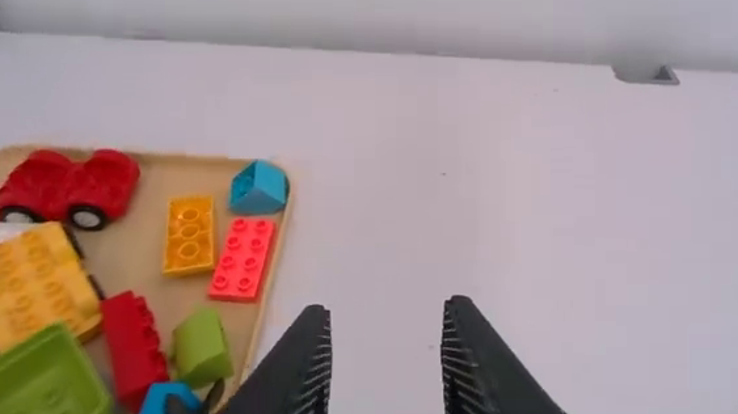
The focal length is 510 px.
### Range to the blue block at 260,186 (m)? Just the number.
0.380

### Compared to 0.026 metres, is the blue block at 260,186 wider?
yes

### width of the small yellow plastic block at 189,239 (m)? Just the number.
0.033

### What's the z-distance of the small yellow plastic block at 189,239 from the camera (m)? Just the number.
0.352

